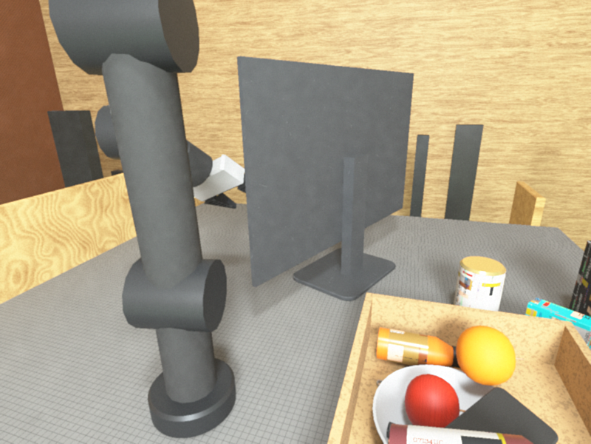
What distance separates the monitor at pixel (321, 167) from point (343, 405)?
About 16.7 inches.

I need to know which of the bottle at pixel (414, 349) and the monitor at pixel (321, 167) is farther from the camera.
The monitor.

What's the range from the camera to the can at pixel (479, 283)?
About 23.8 inches.

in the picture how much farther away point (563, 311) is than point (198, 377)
About 4.1 inches.

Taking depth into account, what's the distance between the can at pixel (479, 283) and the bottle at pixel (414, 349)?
About 7.2 inches.

